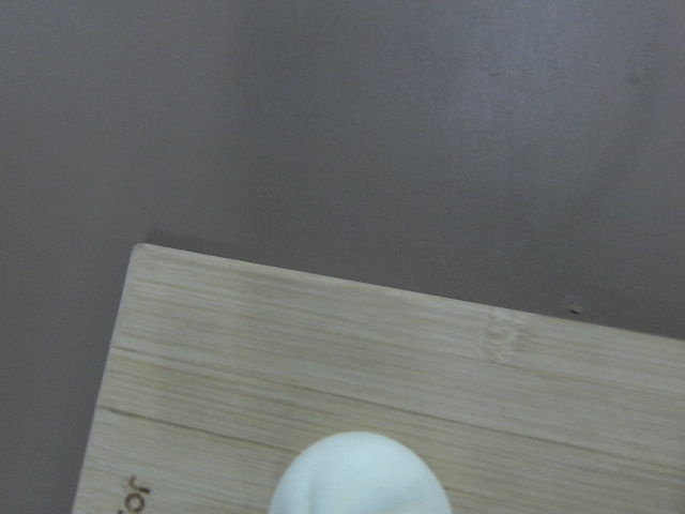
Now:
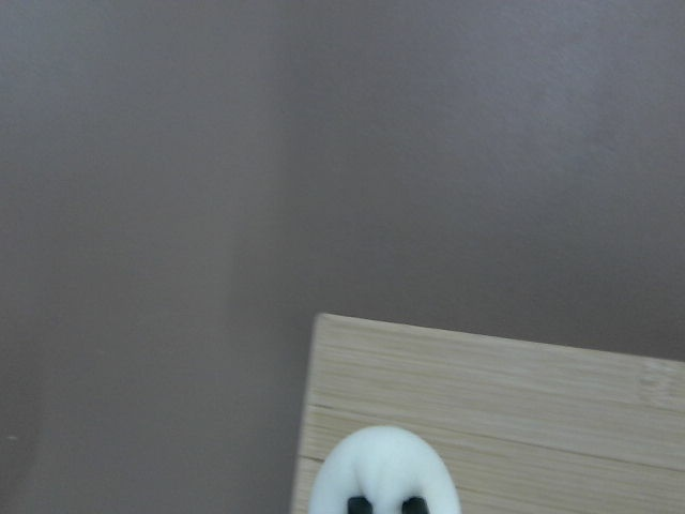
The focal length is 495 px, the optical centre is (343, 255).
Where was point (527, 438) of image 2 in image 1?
[355, 393]
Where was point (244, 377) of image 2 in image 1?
[54, 316]
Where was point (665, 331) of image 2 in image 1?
[525, 282]
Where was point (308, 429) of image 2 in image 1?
[110, 376]
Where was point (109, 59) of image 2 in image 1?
out of view
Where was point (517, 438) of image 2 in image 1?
[345, 393]
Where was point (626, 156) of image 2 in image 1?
[504, 85]
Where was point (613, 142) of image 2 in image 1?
[491, 68]
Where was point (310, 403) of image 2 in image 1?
[115, 345]
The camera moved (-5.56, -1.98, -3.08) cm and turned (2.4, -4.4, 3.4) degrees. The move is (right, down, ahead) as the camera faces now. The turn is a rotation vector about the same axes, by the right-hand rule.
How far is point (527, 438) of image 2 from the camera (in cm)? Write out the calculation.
In image 1: (355, 393)
Lens distortion: small
Corrected for the turn = (355, 393) rotated by (-2.4, 4.4, -3.4) degrees = (403, 414)
Disparity in x = 403 - 527 = -124 px
Pixels from centre = 403 - 343 = 60 px
Depth = (focal length * move right - pixels from centre * move ahead) / disparity = (495 * (-5.56) - 60 * (-3.08)) / (-124) = (-2752.2 - (-184.8)) / (-124) = -2567.4 / (-124) = 20.7 cm
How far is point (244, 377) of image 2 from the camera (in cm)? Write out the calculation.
In image 1: (54, 316)
Lens distortion: small
Corrected for the turn = (54, 316) rotated by (-2.4, 4.4, -3.4) degrees = (106, 350)
Disparity in x = 106 - 244 = -138 px
Pixels from centre = 106 - 343 = -237 px
Depth = (focal length * move right - pixels from centre * move ahead) / disparity = (495 * (-5.56) - (-237) * (-3.08)) / (-138) = (-2752.2 - 729.96) / (-138) = -3482.16 / (-138) = 25.2 cm
